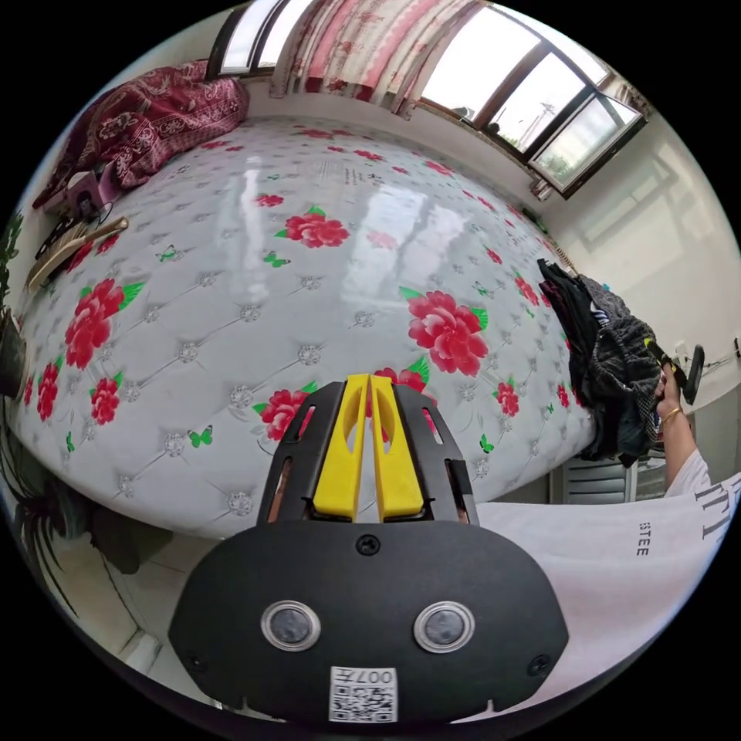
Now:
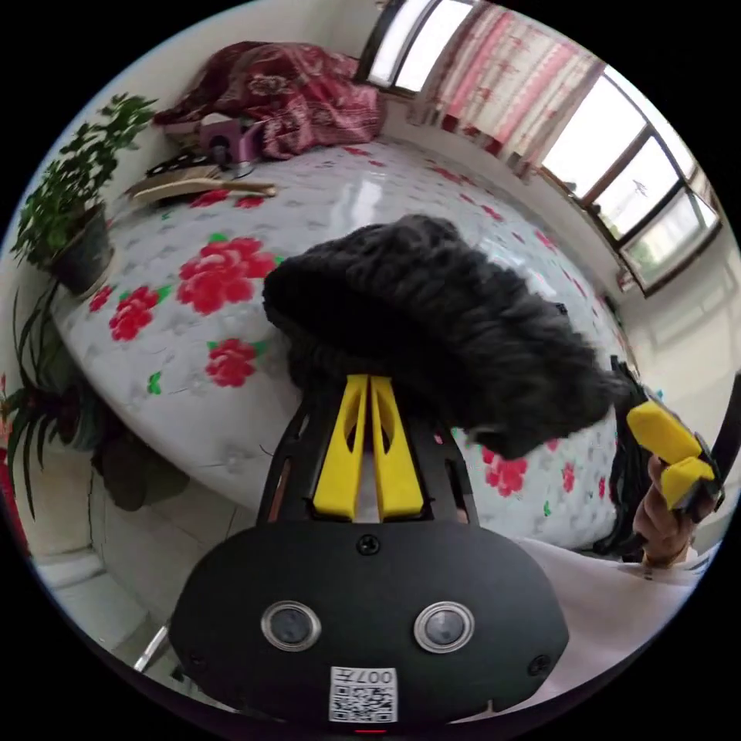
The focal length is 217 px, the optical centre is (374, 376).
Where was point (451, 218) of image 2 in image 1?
[312, 173]
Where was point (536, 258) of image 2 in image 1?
[425, 184]
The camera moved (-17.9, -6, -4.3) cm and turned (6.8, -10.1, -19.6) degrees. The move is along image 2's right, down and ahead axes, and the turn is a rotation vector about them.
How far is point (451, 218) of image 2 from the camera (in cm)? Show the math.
In image 1: (312, 173)
Lens distortion: too large to triangulate
Depth ≈ 70.5 cm
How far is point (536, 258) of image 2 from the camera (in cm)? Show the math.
In image 1: (425, 184)
Lens distortion: too large to triangulate
Depth ≈ 87.2 cm
